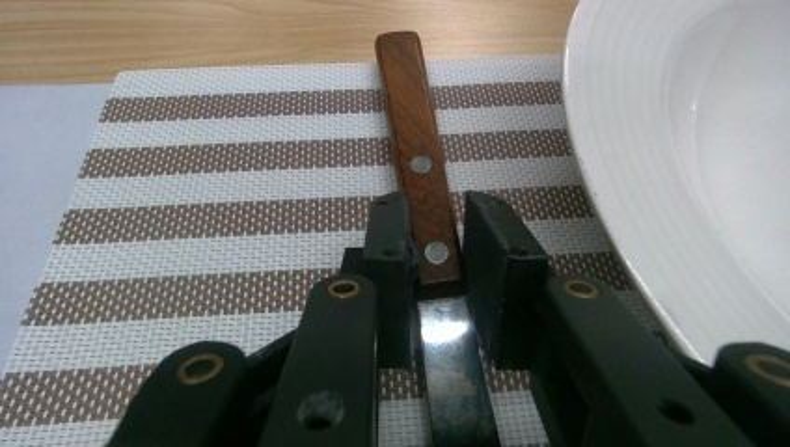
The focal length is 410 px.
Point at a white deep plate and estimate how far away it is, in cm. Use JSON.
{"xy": [675, 82], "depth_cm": 11.2}
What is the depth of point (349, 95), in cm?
14.2
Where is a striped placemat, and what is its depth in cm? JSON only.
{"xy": [237, 170], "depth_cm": 12.5}
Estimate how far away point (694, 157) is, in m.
0.115
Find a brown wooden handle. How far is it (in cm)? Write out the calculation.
Pixel: (418, 153)
Edge pixels: (396, 168), (443, 159)
Apparent size = √((443 − 396)² + (168 − 159)²) = 48 px
Real size ≈ 1.3 cm
Distance = focal length × real size / apparent size = 410 × 1.3 / 48 = 11.1 cm
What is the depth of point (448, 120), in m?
0.137
